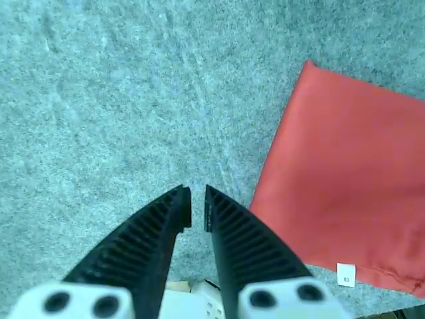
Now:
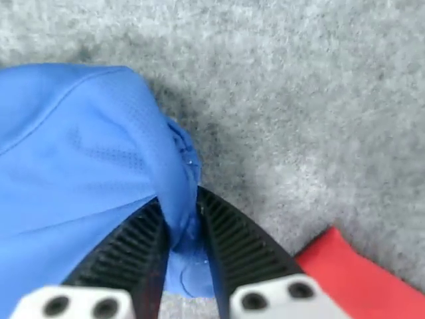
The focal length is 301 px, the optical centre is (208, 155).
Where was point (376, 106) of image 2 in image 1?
out of view
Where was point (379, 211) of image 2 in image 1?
[339, 35]
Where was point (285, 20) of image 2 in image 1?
out of view
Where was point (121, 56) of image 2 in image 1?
out of view
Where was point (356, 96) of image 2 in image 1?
out of view
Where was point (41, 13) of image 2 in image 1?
out of view
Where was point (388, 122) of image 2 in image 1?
out of view
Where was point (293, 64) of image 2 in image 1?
out of view
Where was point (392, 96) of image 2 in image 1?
out of view
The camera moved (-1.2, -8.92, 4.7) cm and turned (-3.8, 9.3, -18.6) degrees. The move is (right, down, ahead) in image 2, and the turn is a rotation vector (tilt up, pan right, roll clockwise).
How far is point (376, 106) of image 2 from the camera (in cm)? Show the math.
In image 1: out of view, so can't triangulate
Estimated depth ~ 12.8 cm
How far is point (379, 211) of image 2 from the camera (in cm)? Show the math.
In image 1: (339, 35)
Lens distortion: small
With the camera's turn undone = (339, 35) rotated by (3.8, -9.3, 18.6) degrees = (320, 59)
Parallax in y = 59 - 211 = -152 px
Pixels from centre = 59 - 155 = -96 px
Depth = (focal length * move down - pixels from centre * move ahead) / parallax = (301 * (-8.92) - (-96) * 4.7) / (-152) = (-2684.92 - (-451.2)) / (-152) = -2233.72 / (-152) = 14.7 cm
